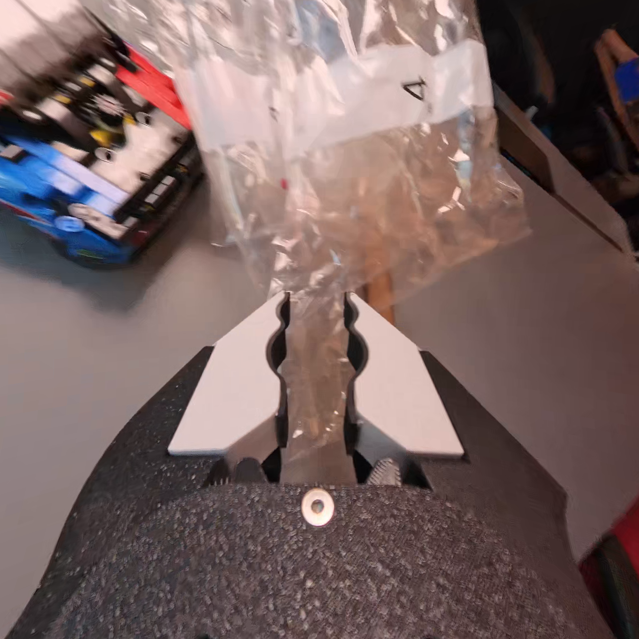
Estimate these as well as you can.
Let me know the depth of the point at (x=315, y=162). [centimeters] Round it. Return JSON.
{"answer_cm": 16}
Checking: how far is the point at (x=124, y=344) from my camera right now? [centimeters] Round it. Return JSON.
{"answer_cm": 16}
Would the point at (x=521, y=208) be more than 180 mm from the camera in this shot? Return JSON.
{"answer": true}
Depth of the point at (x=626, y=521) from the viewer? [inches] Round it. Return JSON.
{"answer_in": 17}
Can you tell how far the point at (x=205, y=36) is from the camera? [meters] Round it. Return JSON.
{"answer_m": 0.14}
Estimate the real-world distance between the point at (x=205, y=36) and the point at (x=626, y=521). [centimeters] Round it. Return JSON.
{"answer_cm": 80}
